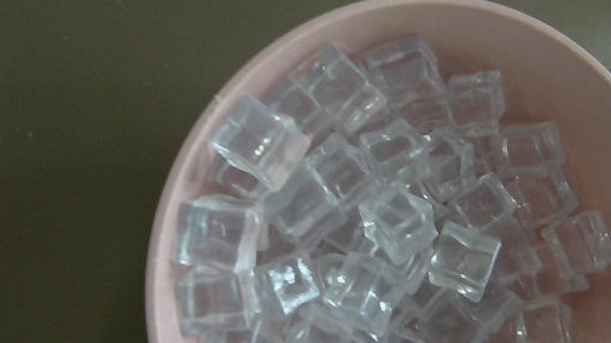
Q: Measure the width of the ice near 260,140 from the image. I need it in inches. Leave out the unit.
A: 1.1
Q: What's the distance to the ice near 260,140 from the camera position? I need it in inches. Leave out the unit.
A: 7.5
